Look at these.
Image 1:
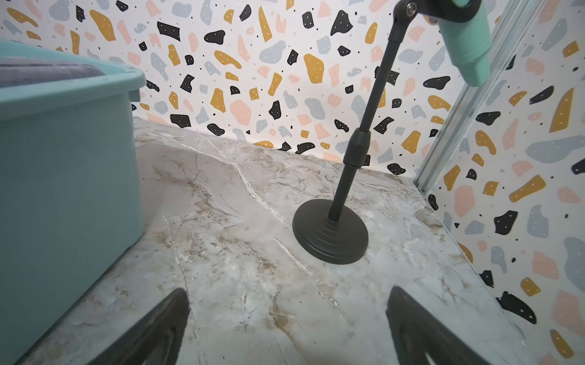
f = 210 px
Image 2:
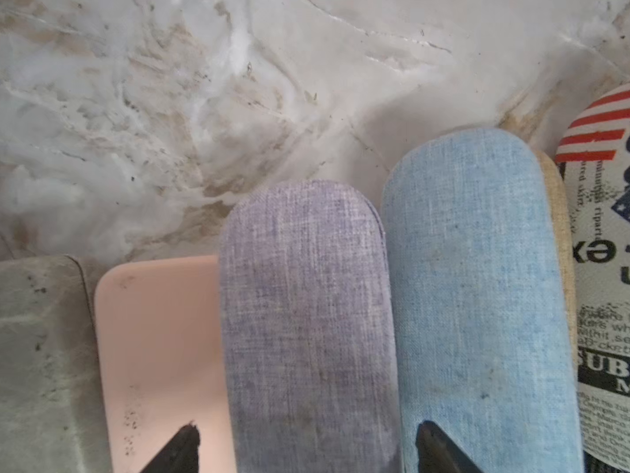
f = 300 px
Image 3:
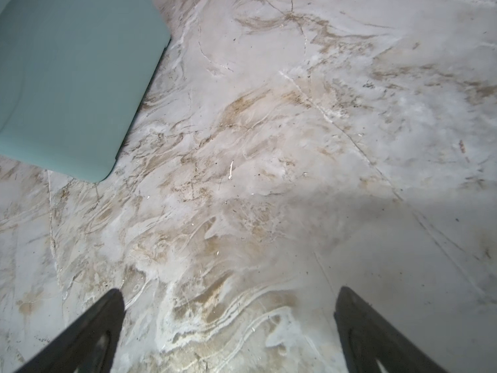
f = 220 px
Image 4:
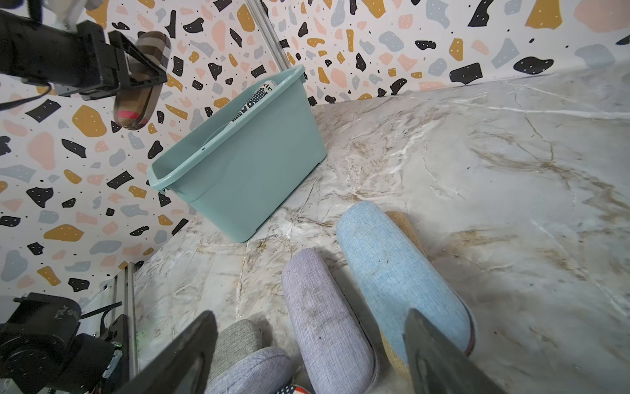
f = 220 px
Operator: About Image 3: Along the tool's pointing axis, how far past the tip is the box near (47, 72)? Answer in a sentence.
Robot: The remaining forward travel before the fingers are even with the box near (47, 72) is 18.5 centimeters.
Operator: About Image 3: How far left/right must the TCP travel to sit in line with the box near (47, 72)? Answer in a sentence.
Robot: Measured sideways from the fingers, the position of the box near (47, 72) is 19.1 centimeters left.
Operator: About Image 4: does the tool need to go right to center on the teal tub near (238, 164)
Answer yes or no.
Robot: No
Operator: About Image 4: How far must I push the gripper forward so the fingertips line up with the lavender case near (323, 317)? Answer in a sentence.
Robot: For the fingertips to be even with the lavender case near (323, 317), the arm must advance 8.0 centimeters.
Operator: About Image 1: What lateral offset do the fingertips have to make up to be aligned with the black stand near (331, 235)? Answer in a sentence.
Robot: The horizontal offset in the image from the tool tip to the black stand near (331, 235) is 5.7 centimeters right.
